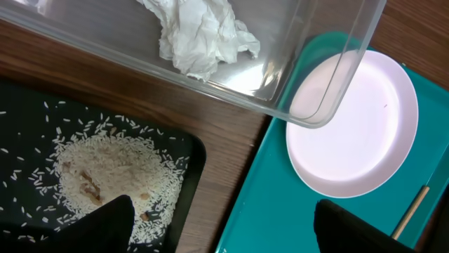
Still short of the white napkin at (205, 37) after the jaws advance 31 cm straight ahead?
no
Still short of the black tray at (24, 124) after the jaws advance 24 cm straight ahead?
no
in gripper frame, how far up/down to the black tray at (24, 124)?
down 2.5 cm
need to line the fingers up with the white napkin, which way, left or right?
left
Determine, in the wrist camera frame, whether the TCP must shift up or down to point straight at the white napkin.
up
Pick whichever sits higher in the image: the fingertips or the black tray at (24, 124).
the black tray at (24, 124)
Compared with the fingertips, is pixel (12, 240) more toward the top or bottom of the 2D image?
bottom
